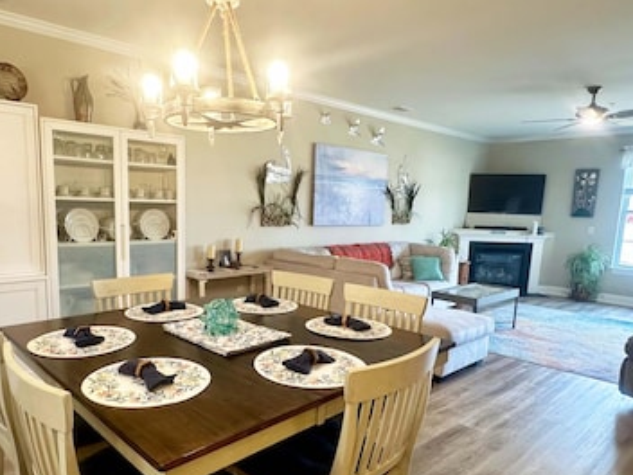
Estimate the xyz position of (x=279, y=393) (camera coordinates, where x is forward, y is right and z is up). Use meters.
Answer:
(1.38, -0.12, -0.49)

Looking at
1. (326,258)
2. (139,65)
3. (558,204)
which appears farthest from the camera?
(558,204)

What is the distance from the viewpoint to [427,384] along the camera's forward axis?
4.76ft

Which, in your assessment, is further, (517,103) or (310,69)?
(517,103)

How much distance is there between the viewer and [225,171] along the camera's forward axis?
4451mm

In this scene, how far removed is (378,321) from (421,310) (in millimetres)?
251

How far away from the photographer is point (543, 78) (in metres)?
4.56

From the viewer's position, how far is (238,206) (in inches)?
181

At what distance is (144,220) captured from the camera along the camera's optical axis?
3632mm

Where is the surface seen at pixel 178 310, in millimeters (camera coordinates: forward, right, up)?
(2275, -733, -390)

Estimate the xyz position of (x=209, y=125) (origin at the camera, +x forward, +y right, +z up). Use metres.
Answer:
(2.06, -0.50, 0.50)

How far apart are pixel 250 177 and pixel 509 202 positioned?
5051 millimetres

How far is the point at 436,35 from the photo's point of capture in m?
3.45

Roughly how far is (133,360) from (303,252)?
3201mm

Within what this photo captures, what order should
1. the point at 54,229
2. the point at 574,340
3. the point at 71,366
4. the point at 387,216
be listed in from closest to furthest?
1. the point at 71,366
2. the point at 54,229
3. the point at 574,340
4. the point at 387,216

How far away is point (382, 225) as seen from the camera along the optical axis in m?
6.46

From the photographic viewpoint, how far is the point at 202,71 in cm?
407

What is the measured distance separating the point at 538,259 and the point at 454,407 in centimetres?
517

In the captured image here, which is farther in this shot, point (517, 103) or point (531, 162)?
point (531, 162)

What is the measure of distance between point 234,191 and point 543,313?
4564 mm

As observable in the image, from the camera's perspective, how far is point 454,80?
4.63 m

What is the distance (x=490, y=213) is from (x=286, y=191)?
4.44m

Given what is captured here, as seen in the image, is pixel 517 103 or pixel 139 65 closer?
pixel 139 65
